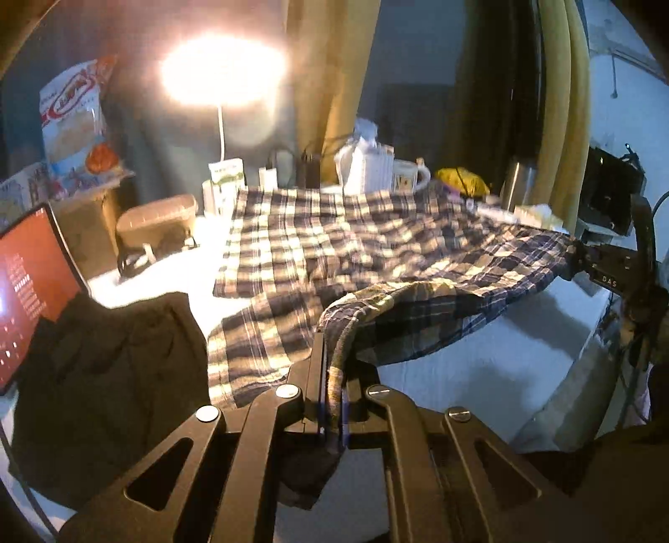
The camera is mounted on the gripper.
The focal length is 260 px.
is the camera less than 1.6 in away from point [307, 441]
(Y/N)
N
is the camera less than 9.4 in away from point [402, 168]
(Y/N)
N
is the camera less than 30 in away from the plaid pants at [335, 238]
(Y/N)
Y
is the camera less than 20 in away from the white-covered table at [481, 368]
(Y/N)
Y
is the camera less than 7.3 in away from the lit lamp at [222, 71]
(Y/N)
N
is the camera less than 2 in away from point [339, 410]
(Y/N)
N
